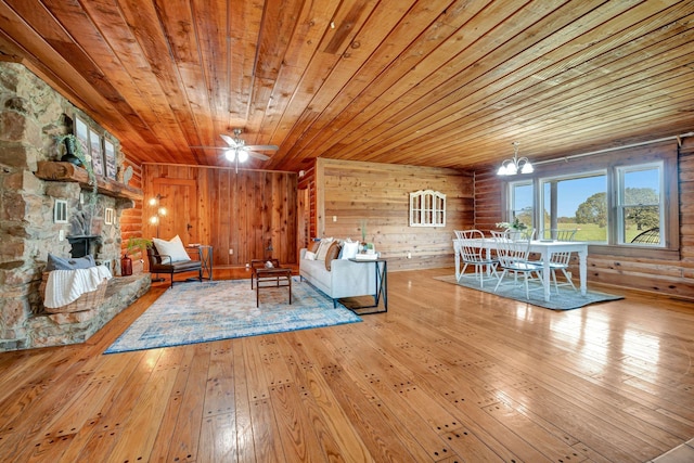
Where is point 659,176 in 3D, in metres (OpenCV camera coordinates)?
(4.95, -0.87, 4.79)

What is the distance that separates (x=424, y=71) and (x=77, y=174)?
352 cm

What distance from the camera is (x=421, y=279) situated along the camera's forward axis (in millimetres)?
6031

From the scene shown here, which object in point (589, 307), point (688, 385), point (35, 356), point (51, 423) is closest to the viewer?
point (51, 423)

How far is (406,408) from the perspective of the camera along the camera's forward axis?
180 centimetres

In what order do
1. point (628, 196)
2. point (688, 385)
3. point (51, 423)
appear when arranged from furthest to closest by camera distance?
point (628, 196) → point (688, 385) → point (51, 423)

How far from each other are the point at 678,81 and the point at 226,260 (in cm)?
802

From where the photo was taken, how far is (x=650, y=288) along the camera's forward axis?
4.82 meters

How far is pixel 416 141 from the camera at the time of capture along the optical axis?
5.11 m

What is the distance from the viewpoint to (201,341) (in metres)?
2.80

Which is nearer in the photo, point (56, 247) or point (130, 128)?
point (56, 247)

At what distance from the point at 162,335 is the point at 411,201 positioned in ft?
18.8

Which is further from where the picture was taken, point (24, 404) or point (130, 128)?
point (130, 128)

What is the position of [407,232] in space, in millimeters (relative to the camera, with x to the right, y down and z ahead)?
(1442, 26, 7250)

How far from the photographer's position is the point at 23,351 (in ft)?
8.53

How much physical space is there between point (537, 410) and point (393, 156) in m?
5.19

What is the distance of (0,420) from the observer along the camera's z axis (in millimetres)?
1688

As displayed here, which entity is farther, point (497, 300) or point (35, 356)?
point (497, 300)

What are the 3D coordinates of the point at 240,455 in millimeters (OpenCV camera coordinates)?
(-501, 1054, 1420)

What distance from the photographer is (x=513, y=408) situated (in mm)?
1804

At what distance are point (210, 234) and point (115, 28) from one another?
5674 mm

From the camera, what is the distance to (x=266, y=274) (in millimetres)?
4031

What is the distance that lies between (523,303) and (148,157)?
7.36 m
